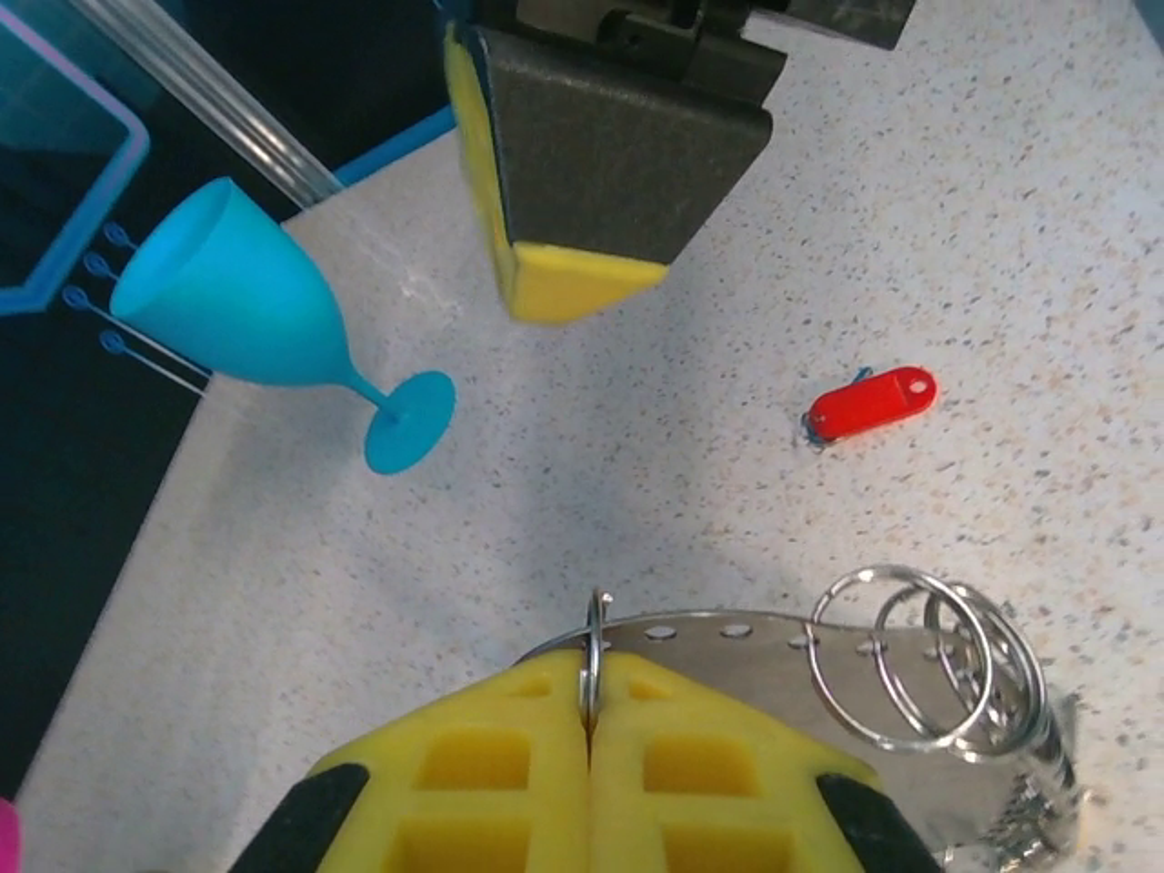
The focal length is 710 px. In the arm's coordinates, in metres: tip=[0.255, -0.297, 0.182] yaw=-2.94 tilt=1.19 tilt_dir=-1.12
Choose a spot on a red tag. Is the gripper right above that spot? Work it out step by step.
Red tag: at (903, 391)
Spot straight below the gripper: (895, 845)
Error right in the picture ≈ 0.042 m
Error up in the picture ≈ 0.151 m
Picture right, in the arm's axes = (cos(yaw), sin(yaw)) = (cos(-2.94), sin(-2.94)) = (-0.980, -0.200)
Picture up, in the arm's axes = (-sin(yaw), cos(yaw)) = (0.200, -0.980)
Move = error right × picture right + error up × picture up = 0.042 × (-0.980, -0.200) + 0.151 × (0.200, -0.980) = (-0.011, -0.156) m
Goal = tip + move = (0.255, -0.297) + (-0.011, -0.156) = (0.244, -0.453) m
Distance to move = √((-0.011)² + (-0.156)²) = 0.156 m
Lined up (within 0.02 m)? 0.156 ≥ 0.02, so no
